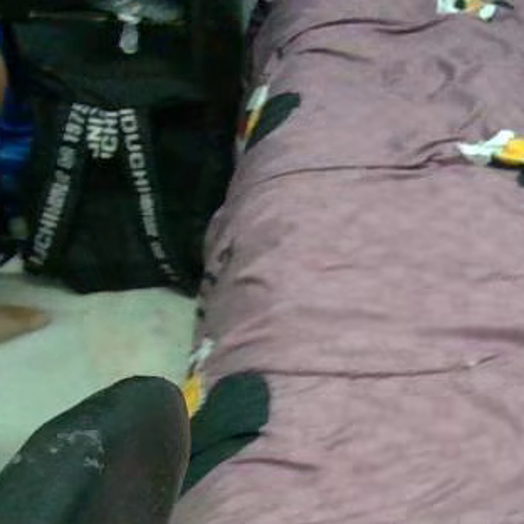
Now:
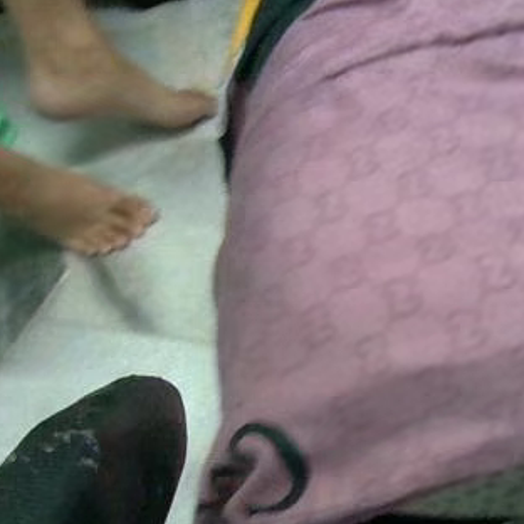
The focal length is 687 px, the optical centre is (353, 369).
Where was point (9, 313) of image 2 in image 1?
out of view
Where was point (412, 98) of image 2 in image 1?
out of view
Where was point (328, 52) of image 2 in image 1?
[250, 515]
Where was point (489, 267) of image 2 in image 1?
out of view
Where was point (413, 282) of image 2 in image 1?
out of view
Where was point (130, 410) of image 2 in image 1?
on the gripper
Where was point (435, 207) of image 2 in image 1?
out of view
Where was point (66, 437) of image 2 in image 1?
on the gripper
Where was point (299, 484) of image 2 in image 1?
out of view
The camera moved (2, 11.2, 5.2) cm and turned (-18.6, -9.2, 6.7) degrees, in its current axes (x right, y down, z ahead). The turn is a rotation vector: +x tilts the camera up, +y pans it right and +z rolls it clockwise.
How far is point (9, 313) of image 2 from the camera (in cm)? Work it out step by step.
Same point in image 1: out of view, so can't triangulate
Depth by eye ≈ 83.0 cm
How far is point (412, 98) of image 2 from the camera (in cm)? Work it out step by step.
Same point in image 1: out of view, so can't triangulate
Depth by eye ≈ 29.0 cm
